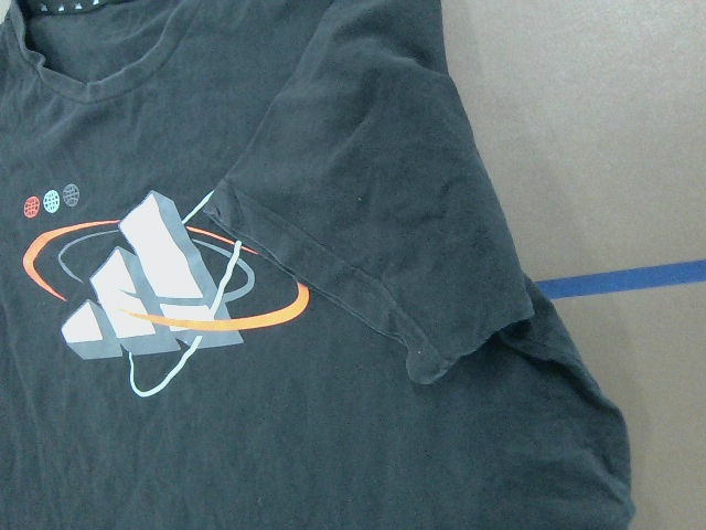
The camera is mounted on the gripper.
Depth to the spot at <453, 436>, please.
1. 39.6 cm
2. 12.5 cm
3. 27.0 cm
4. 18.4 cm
3
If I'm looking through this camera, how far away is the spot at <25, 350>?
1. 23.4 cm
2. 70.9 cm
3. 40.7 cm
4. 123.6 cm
3
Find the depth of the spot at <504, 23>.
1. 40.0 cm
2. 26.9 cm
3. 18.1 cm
2
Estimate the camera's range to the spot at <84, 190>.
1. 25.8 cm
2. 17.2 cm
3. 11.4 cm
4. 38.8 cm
4
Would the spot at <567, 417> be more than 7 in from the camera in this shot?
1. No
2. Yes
2
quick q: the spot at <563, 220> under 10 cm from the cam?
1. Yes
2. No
2
